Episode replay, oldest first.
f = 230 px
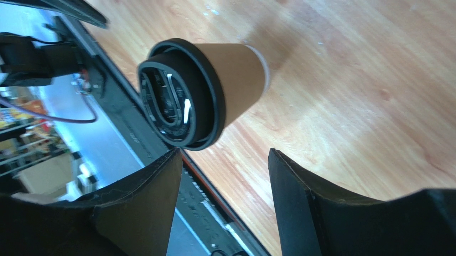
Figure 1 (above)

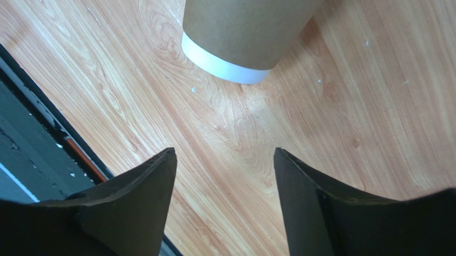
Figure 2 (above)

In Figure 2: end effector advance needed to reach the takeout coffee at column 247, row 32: 3.0 cm
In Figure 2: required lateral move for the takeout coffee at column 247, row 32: Right
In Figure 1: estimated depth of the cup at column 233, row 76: 17.5 cm
